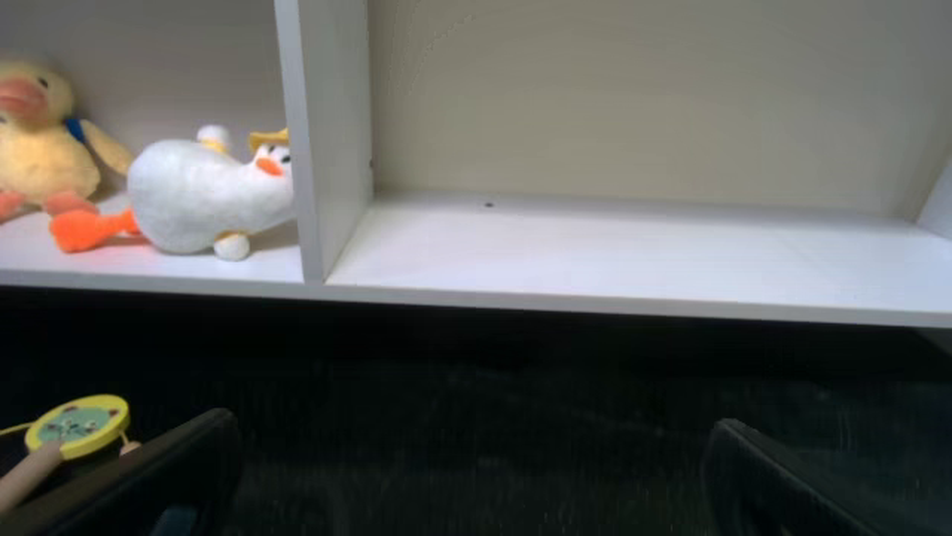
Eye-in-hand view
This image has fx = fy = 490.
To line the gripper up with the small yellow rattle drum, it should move 24 cm left and 14 cm down.
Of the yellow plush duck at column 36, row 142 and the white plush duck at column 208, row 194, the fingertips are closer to the white plush duck.
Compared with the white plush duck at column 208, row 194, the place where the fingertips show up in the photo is lower.
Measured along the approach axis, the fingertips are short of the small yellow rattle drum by 13 cm.
